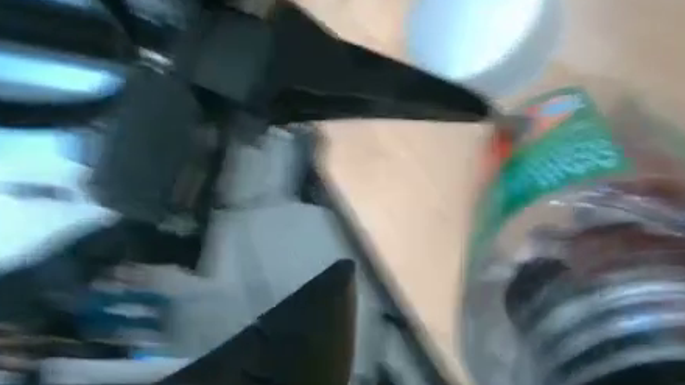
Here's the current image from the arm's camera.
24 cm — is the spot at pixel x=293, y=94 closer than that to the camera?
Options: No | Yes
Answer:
Yes
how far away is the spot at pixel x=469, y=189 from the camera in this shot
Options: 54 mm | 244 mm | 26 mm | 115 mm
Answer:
244 mm
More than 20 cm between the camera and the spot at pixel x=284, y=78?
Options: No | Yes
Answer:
No
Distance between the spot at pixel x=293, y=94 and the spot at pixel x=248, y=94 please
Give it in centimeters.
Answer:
1.3 cm
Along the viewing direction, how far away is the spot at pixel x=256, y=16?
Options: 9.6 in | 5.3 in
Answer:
5.3 in
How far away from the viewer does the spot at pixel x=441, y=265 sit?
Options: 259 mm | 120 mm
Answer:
259 mm
